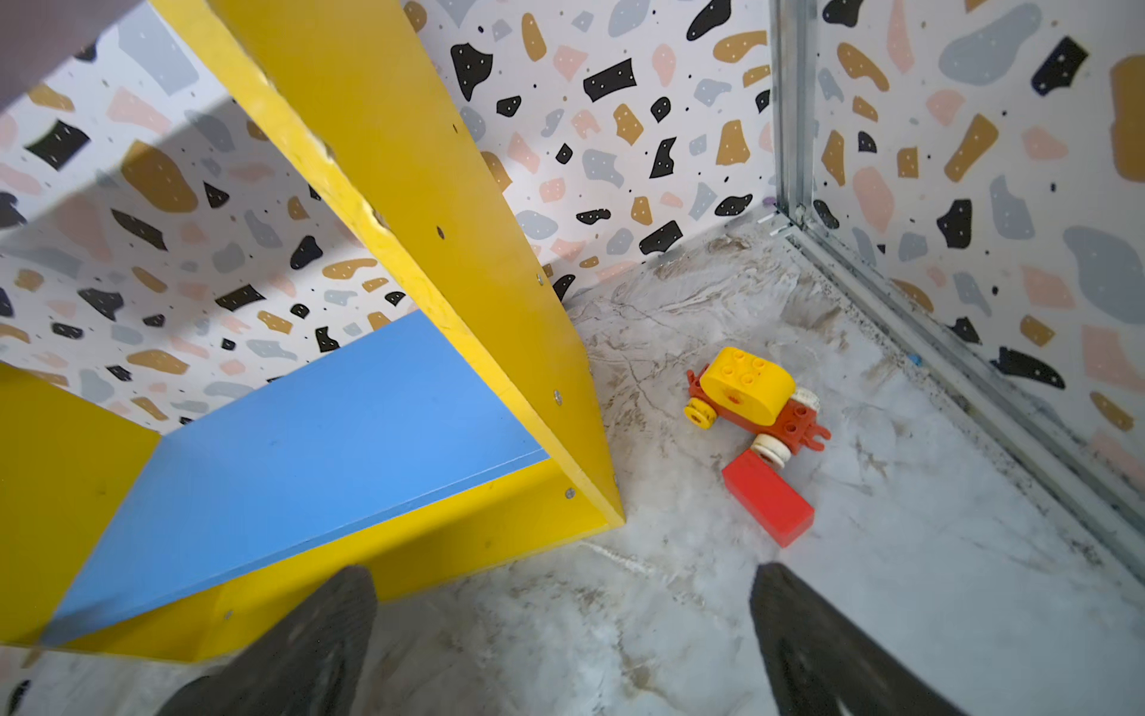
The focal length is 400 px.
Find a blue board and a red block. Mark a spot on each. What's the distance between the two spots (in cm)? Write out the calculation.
Blue board: pixel (383, 428), depth ≈ 32.1 cm
Red block: pixel (781, 511), depth ≈ 27.8 cm
Difference across the image ≈ 29.9 cm
Depth difference = 32.1 - 27.8 = 4.3 cm
Total distance = √(difference across the image² + depth difference²) = √(29.9² + 4.3²) = 30.2 cm
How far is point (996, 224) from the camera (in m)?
0.292
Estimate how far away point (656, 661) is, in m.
0.283
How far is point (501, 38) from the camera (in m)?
0.372
